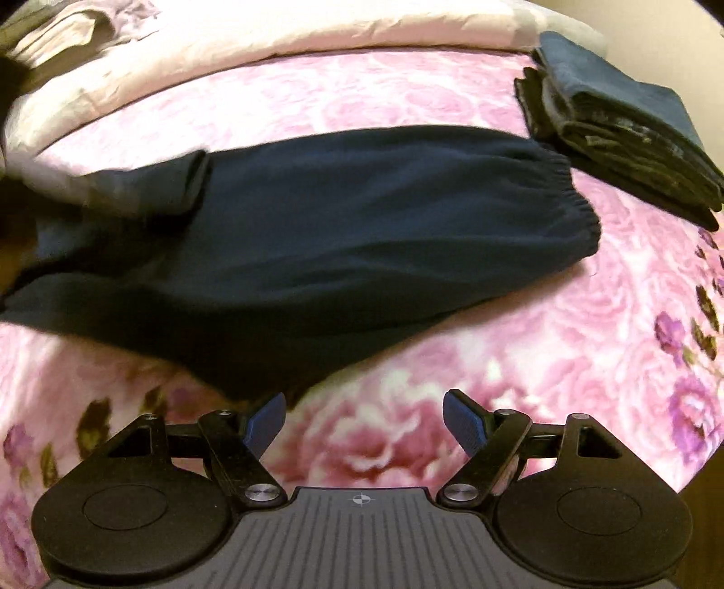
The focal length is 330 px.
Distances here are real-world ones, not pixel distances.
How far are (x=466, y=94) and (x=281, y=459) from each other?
52.9 cm

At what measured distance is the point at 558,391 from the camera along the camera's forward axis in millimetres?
211

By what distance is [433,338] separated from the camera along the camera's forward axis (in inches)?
9.21

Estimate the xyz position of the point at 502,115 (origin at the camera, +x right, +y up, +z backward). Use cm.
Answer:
(21.4, 28.2, -39.9)

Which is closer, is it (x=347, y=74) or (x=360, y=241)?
(x=360, y=241)

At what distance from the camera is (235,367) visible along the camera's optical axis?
0.675ft

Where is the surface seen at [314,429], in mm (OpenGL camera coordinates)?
(-26, -77, -206)

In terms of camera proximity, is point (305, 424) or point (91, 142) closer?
point (305, 424)

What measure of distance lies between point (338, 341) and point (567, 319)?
0.617 ft

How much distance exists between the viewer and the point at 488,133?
0.289 m

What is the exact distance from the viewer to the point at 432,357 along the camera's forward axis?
22.7 centimetres

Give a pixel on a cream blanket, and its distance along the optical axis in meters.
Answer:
[271,27], 0.417 meters

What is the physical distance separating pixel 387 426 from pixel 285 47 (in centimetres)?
59.0

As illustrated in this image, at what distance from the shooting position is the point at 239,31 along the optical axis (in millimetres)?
403

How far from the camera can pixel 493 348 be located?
0.229 m

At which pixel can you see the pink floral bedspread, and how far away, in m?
(497, 362), 0.224 m

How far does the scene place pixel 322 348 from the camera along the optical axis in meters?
0.212

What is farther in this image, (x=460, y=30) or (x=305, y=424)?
(x=460, y=30)

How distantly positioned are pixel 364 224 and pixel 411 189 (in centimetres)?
5.4
